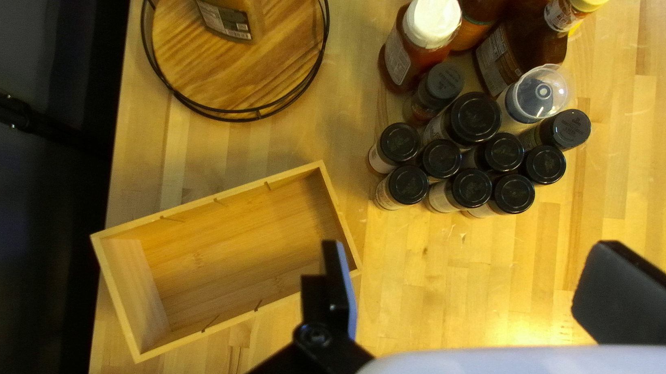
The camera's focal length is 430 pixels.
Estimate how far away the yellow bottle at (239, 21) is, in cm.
53.9
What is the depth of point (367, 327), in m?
0.570
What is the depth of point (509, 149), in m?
0.465
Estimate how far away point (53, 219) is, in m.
0.709
